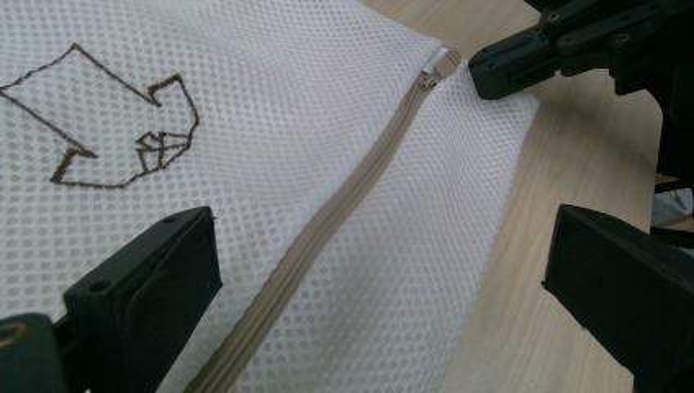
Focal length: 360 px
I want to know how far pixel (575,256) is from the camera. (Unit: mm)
I'd say 83 mm.

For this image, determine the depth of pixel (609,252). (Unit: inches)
2.9 in, roughly.

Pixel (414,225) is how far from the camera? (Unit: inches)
Pixel (414,225) sits about 6.2 in away.

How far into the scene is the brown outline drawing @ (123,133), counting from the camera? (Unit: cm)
Its depth is about 13.6 cm.

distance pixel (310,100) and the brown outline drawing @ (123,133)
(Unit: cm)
Approximately 8.1 cm.

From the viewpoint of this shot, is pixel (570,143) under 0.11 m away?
no

